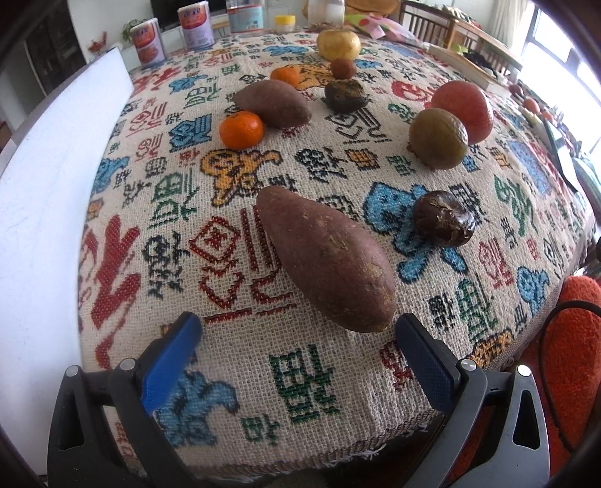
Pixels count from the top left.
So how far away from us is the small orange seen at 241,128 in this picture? 146 millimeters
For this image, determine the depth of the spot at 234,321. 111 millimeters
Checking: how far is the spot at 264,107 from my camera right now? 151 millimeters
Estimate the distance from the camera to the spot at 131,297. 115 millimeters
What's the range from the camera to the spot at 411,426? 91 millimeters
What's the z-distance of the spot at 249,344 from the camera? 106 millimeters
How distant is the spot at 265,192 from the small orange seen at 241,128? 68 millimeters
